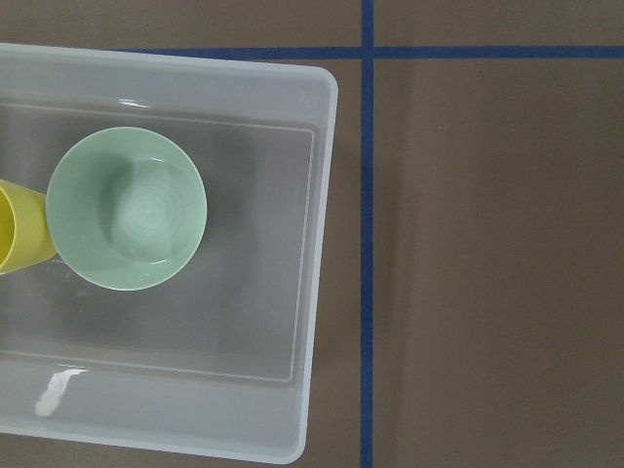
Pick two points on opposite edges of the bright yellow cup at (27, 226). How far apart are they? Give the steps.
Real size ≈ 5.6 cm
Edge pixels: (27, 188), (27, 265)
Size in pixels = 265 − 188 = 77 px
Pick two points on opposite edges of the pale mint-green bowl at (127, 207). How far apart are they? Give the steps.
Real size ≈ 11.8 cm
Edge pixels: (126, 127), (126, 290)
Size in pixels = 290 − 127 = 163 px
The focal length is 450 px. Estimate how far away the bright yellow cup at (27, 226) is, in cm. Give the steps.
Distance = focal length × real size ÷ size in pixels = 450 × 5.6 ÷ 77 = 32.7 cm
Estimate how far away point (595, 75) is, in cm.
36.4
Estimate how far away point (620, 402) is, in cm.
36.5
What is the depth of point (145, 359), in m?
0.376
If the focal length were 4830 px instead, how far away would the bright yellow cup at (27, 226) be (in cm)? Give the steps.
Distance = focal length × real size ÷ size in pixels = 4830 × 5.6 ÷ 77 = 351.3 cm
